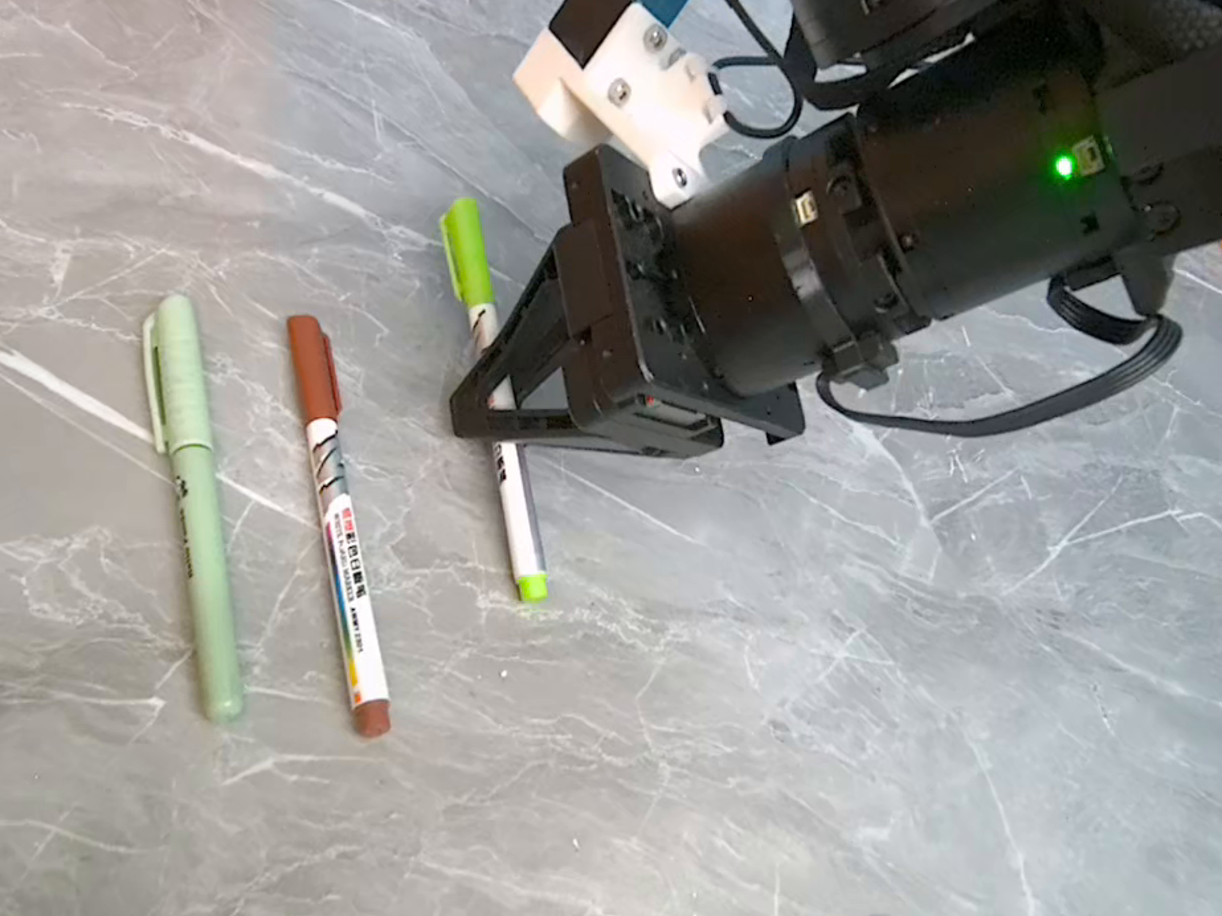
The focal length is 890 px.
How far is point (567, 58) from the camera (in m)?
0.28
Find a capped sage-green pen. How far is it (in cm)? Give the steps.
Pixel: (197, 512)
Edge pixels: (164, 300), (222, 723)
Apparent span = √((222 − 164)² + (723 − 300)²) = 427 px
Actual span ≈ 13.5 cm
Distance from the camera = focal length × actual span ÷ apparent span = 890 × 13.5 ÷ 427 = 28.1 cm
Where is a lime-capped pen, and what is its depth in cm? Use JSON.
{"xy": [519, 512], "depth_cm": 30.3}
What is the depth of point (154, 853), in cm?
22.9
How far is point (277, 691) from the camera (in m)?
0.26
